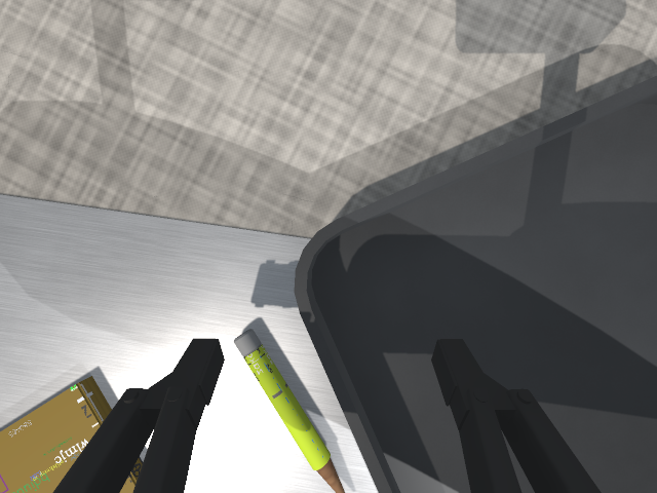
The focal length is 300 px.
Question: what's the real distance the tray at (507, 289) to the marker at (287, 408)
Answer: about 5.2 in

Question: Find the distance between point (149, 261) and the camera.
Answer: about 6.6 in

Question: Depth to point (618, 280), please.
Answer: about 6.3 in

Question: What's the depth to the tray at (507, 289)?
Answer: about 6.3 in

